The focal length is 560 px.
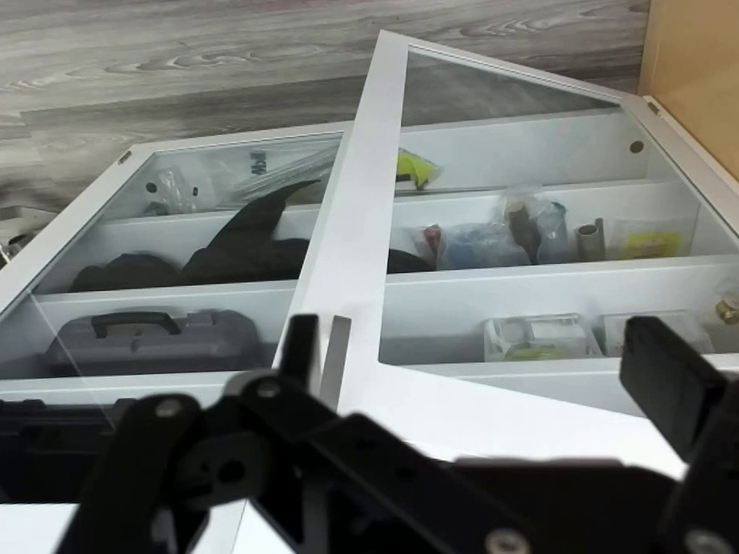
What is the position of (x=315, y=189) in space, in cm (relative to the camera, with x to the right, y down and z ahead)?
(-11.6, -18.8, 121.6)

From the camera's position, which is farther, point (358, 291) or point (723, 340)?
point (723, 340)

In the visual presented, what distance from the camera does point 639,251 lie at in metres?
1.054

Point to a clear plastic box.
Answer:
[542,338]

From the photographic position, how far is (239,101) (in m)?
1.513

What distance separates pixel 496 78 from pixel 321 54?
44.0cm

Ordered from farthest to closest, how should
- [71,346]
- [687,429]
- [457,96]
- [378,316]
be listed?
[457,96] → [71,346] → [378,316] → [687,429]

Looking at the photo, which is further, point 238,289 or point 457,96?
point 457,96

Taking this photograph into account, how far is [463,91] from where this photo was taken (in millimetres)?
1394

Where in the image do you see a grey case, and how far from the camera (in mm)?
(155, 346), 891 mm

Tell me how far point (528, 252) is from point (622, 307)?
0.196 metres

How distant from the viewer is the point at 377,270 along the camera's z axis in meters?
0.490

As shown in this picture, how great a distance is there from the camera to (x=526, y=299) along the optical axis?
871mm

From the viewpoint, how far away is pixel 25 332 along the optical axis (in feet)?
3.088

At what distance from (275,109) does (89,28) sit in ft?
1.631

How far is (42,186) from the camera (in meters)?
1.720

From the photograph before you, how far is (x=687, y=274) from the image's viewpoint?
823mm

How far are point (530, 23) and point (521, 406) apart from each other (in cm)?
120.9

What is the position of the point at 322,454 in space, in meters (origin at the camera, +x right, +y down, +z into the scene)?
(-0.007, 0.028, 0.089)
